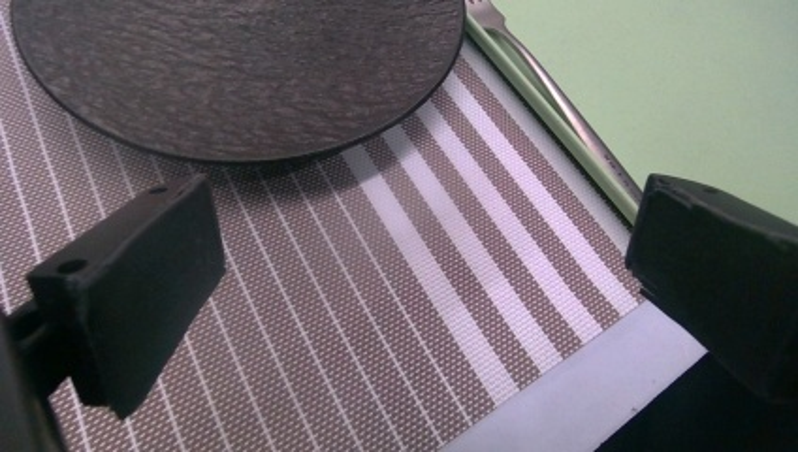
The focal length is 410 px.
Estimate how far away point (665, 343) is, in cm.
17.3
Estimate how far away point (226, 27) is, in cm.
20.8
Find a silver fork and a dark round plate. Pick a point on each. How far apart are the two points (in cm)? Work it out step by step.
Silver fork: at (569, 110), depth ≈ 21.3 cm
Dark round plate: at (236, 76), depth ≈ 19.4 cm
Gap across the image ≈ 16.7 cm
Depth gap = 21.3 − 19.4 = 1.9 cm
Distance = √(gap across the image² + depth gap²) = √(16.7² + 1.9²) = 16.8 cm
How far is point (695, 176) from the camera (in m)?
0.209
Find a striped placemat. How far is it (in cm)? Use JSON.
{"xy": [394, 311], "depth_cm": 16.4}
